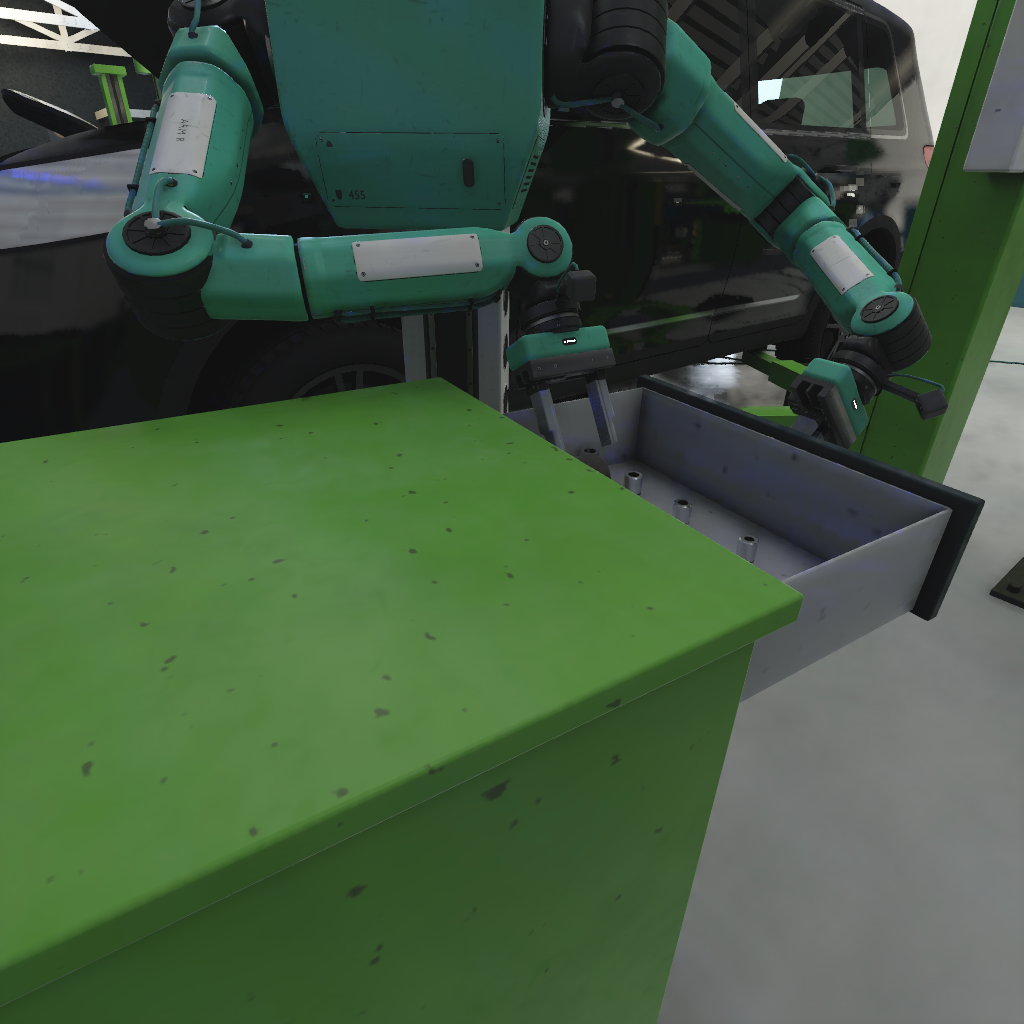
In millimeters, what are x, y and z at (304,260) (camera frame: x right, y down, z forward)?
(-200, -243, 592)

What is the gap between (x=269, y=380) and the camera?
1343 mm

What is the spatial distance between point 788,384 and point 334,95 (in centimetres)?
224.4

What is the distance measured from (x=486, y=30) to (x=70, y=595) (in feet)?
2.342

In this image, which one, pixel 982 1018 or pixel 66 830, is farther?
pixel 982 1018

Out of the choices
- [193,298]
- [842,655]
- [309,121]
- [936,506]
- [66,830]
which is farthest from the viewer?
[842,655]

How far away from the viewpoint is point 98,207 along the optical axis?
3.547ft

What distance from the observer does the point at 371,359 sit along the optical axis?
147.7 centimetres

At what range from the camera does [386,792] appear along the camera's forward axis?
0.785 ft

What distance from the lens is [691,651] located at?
0.313m

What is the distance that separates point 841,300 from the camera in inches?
30.64

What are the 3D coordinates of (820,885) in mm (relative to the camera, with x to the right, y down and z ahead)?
(513, 621, 1019)

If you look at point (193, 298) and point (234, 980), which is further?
point (193, 298)

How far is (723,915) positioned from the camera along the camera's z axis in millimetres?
976

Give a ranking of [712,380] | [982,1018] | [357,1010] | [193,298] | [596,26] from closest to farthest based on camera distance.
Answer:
[357,1010], [193,298], [596,26], [982,1018], [712,380]

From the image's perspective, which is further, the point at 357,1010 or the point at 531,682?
the point at 357,1010

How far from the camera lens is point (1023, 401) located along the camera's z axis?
3.281 m

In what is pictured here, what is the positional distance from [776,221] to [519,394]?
98.1 cm

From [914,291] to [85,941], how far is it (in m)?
2.165

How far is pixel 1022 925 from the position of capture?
0.968 m

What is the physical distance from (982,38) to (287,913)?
2191 mm

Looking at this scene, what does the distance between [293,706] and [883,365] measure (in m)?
0.734

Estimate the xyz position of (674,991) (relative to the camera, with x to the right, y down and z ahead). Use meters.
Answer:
(0.234, 0.691, 0.885)
